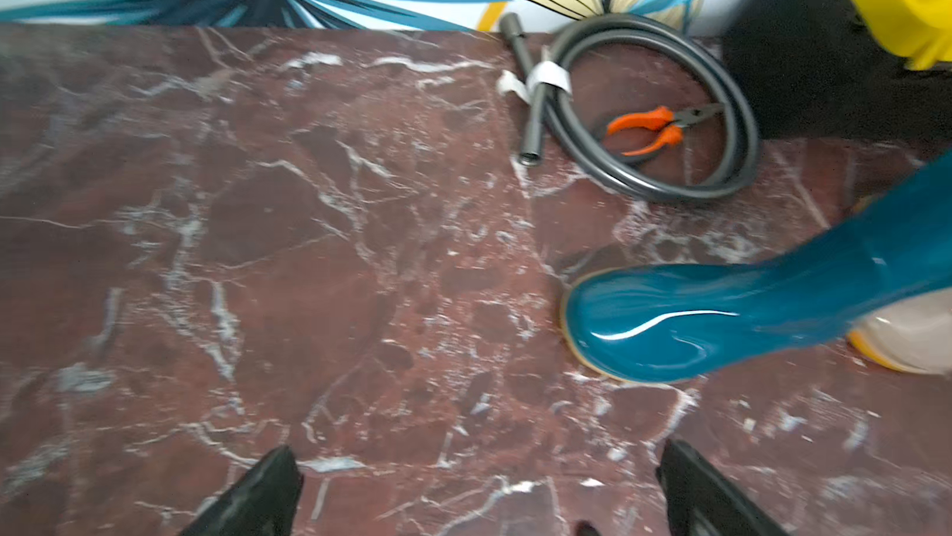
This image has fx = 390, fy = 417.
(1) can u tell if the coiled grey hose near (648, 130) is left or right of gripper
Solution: right
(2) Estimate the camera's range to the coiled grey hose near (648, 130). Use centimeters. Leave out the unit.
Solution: 40.9
